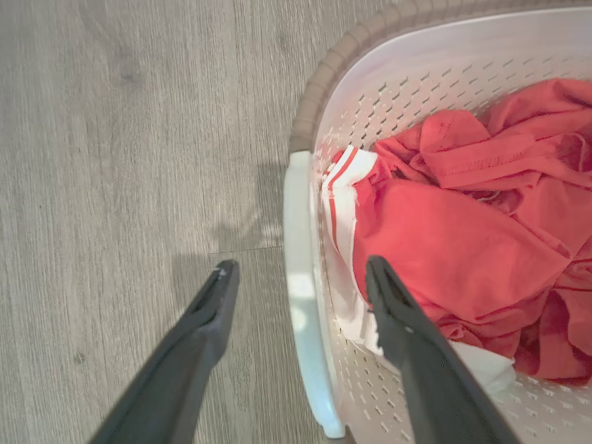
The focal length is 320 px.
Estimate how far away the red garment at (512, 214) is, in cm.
22.8
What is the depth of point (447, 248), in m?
0.228
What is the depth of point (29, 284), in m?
0.293
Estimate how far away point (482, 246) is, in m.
0.227
